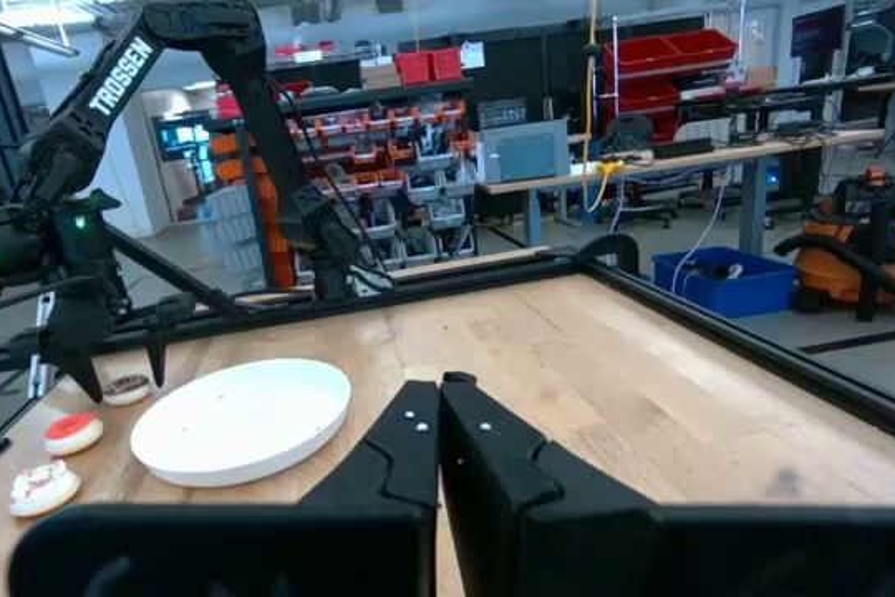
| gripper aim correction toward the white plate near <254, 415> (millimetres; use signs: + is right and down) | (-130, +219) |
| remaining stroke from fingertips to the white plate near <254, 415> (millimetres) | 332 |
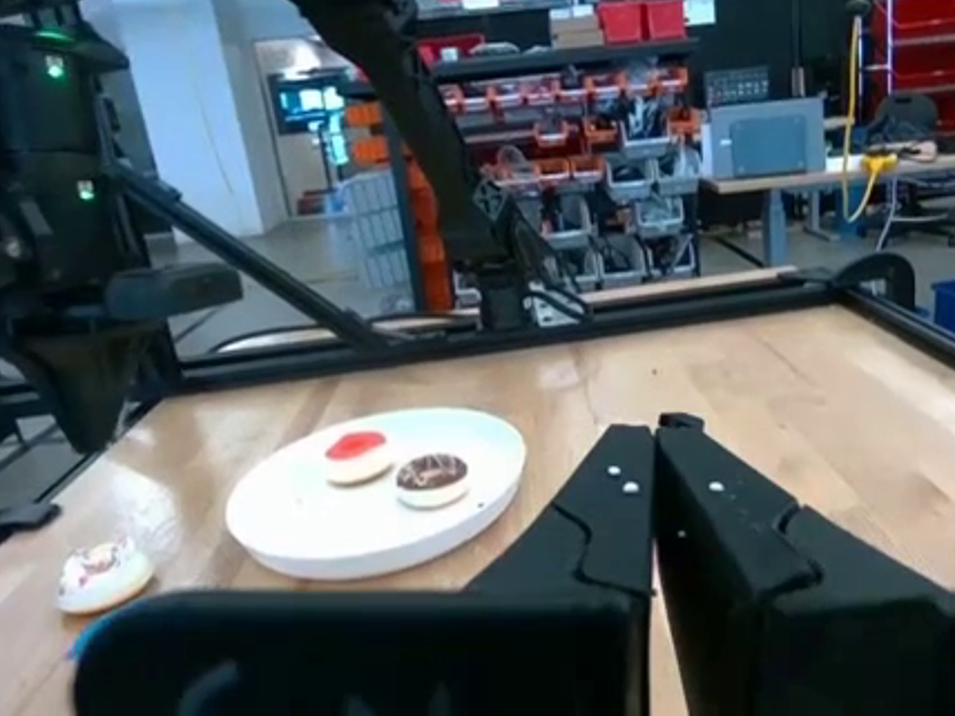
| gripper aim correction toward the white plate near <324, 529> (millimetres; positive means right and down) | (-169, +227) |
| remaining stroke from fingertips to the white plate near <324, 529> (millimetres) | 278 |
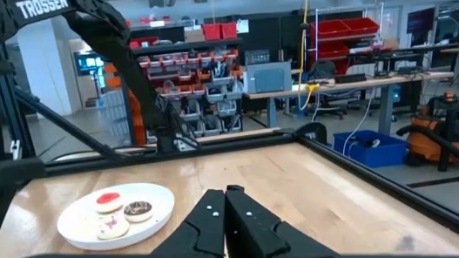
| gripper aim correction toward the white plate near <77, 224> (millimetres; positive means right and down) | (-208, +229) |
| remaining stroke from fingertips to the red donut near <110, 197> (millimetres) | 351 |
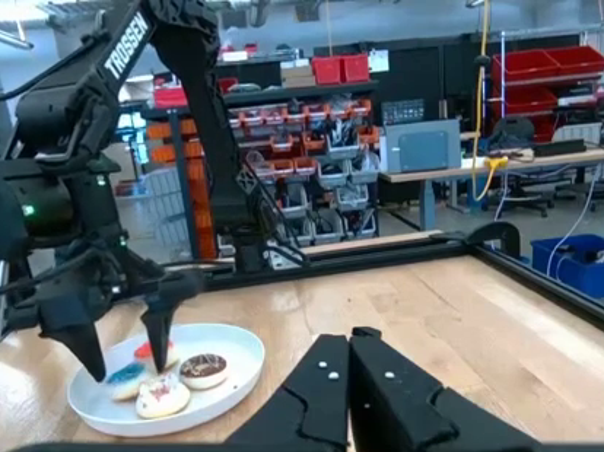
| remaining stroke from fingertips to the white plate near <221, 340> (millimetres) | 376 |
